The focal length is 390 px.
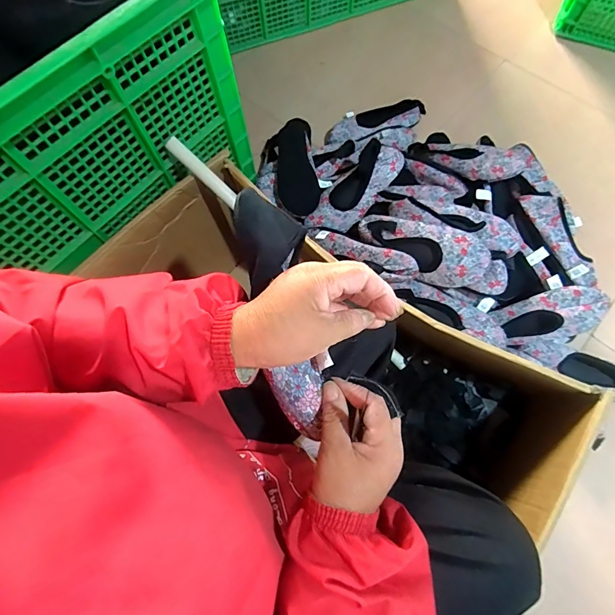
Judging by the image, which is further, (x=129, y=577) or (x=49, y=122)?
(x=49, y=122)

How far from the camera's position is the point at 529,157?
875mm

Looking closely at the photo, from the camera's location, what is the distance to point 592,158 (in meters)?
1.033

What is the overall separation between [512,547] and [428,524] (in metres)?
0.090

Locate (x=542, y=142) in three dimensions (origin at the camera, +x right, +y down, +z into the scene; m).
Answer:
(0.634, -0.445, 1.041)

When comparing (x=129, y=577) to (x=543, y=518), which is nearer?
(x=129, y=577)

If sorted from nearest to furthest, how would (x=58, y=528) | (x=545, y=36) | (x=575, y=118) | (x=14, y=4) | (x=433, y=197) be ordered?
(x=58, y=528)
(x=14, y=4)
(x=433, y=197)
(x=575, y=118)
(x=545, y=36)

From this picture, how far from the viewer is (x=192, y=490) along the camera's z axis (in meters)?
0.250

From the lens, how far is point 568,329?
744 mm

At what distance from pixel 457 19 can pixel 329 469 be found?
1.490 meters

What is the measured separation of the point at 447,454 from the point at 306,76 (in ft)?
3.465

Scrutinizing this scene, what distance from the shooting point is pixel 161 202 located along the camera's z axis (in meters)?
0.673

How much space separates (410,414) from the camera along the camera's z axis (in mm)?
739

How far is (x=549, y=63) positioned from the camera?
1.156 metres

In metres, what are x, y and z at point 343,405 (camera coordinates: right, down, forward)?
(0.031, 0.084, 0.328)

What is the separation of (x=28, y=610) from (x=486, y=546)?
16.76 inches

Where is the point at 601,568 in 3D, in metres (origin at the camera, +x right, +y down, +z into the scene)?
(0.552, 0.491, 0.708)

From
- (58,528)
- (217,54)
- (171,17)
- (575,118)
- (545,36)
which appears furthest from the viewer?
(545,36)

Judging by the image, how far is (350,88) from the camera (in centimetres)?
106.6

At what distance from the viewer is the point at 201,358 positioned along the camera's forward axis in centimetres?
27.7

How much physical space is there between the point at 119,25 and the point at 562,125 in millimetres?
1097

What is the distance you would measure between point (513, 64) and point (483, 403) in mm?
1071

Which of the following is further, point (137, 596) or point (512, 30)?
point (512, 30)
